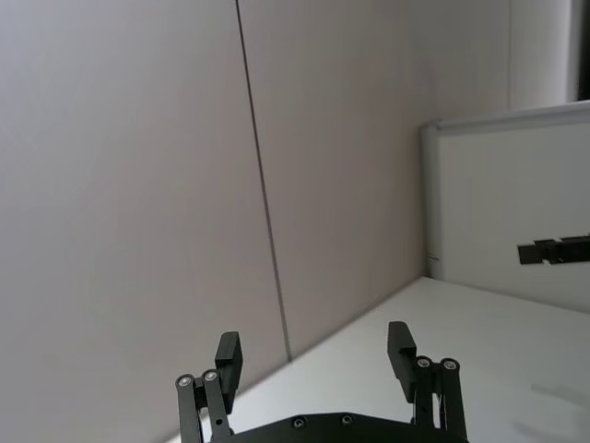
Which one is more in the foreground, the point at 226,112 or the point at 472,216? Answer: The point at 226,112, I think.
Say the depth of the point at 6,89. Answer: Roughly 347 mm from the viewpoint.
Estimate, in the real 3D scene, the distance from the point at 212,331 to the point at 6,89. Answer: Straight line: 370 mm.
